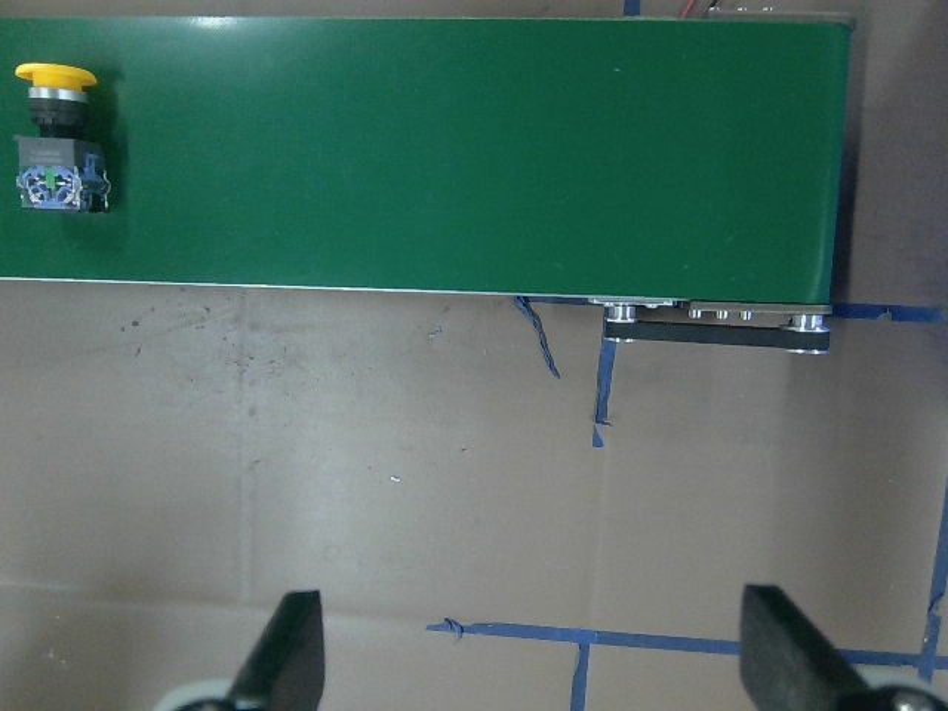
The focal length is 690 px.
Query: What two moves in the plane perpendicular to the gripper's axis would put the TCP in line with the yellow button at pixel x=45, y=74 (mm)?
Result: left 253, up 188
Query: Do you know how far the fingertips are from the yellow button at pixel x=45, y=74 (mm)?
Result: 397
